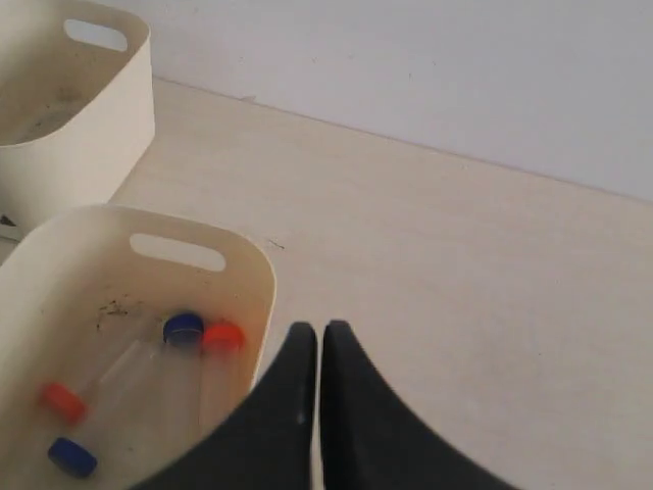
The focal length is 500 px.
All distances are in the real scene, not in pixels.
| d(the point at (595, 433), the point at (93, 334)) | 45.5 centimetres |
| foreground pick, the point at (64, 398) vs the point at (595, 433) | the point at (64, 398) |
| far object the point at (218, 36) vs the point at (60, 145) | the point at (218, 36) |
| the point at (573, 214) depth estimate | 64.1 centimetres |
